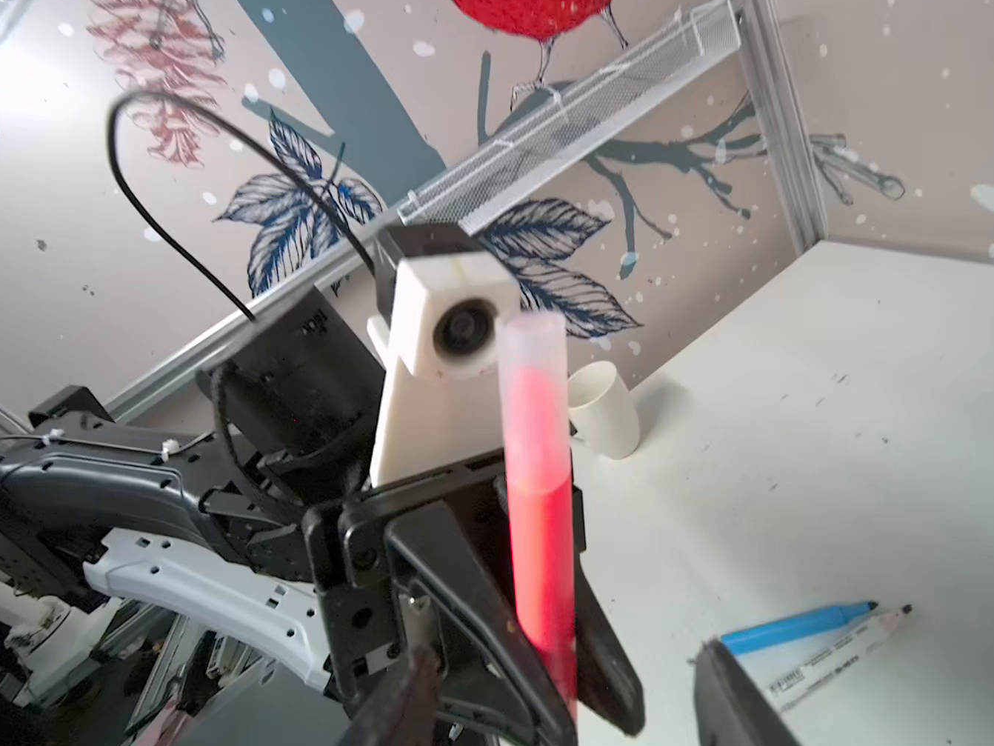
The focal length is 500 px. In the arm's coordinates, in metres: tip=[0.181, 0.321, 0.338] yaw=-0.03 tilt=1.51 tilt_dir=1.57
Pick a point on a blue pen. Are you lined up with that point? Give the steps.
Blue pen: at (799, 628)
Spot straight below the gripper: below the picture
Error right in the picture ~ 0.051 m
Error up in the picture ~ 0.188 m
Picture right, in the arm's axes = (cos(yaw), sin(yaw)) = (cos(-0.03), sin(-0.03)) = (1.000, -0.030)
Picture up, in the arm's axes = (-sin(yaw), cos(yaw)) = (0.030, 1.000)
Move = error right * picture right + error up * picture up = 0.051 * (1.000, -0.030) + 0.188 * (0.030, 1.000) = (0.057, 0.186) m
Goal = tip + move = (0.181, 0.321) + (0.057, 0.186) = (0.238, 0.507) m
Distance to move = sqrt(0.057**2 + 0.186**2) = 0.195 m
Lined up (within 0.02 m)? 0.195 >= 0.02, so no
